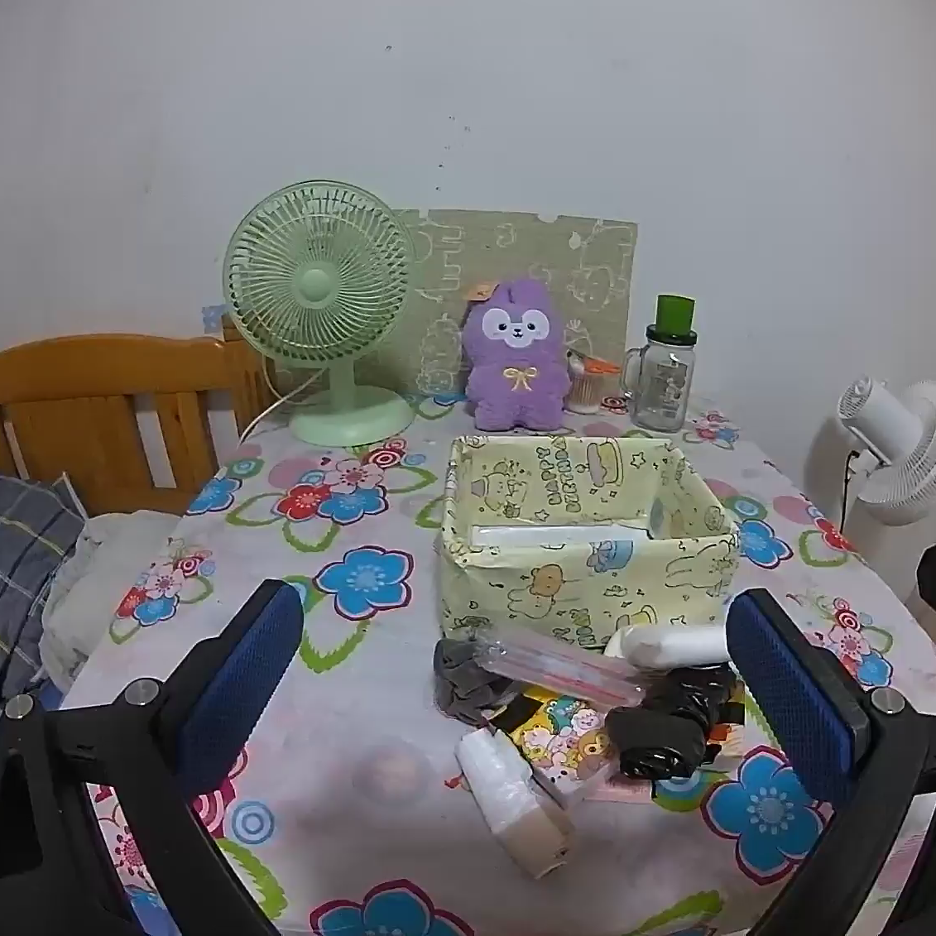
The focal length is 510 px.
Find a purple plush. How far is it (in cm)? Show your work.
Position in the image: (518, 381)
Endpoints: (470, 358), (564, 352)
Span in the image = √((564 − 470)² + (358 − 352)²) = 94 px
Real span ≈ 12.9 cm
Depth = focal length × real span ÷ span in the image = 510 × 12.9 ÷ 94 = 70.0 cm
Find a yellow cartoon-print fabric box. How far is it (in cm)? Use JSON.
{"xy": [661, 553], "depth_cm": 30.4}
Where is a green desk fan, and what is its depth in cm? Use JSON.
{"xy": [316, 272], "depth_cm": 48.2}
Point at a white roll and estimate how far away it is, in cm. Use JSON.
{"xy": [523, 818], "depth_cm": 20.8}
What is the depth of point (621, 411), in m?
0.76
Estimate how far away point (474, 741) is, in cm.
25.1
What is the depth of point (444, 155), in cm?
64.7
